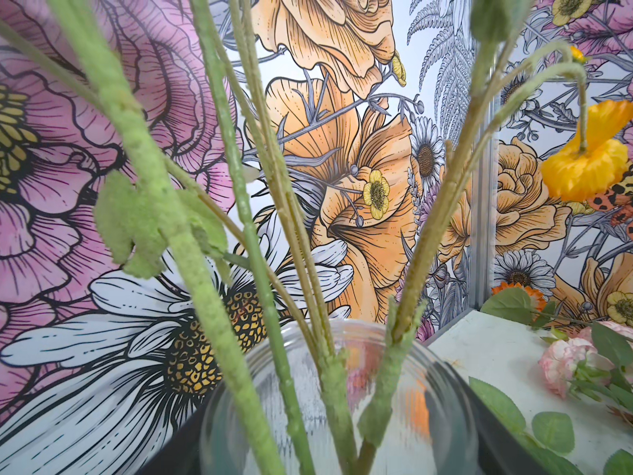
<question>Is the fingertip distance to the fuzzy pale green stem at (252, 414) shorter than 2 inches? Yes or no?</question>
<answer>Yes</answer>
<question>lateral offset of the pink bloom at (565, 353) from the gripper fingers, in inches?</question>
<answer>Right: 11.1 inches</answer>
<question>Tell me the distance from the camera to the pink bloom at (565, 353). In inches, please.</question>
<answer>~13.3 inches</answer>
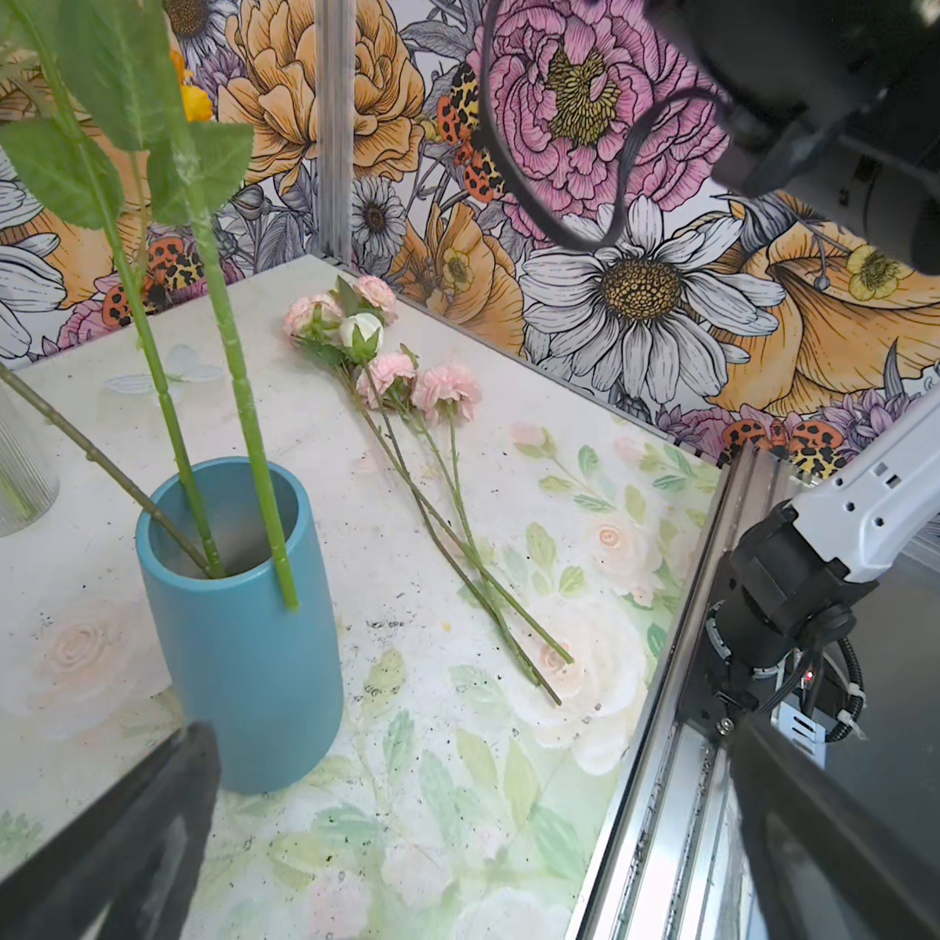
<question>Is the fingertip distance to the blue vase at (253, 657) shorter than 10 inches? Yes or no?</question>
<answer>Yes</answer>
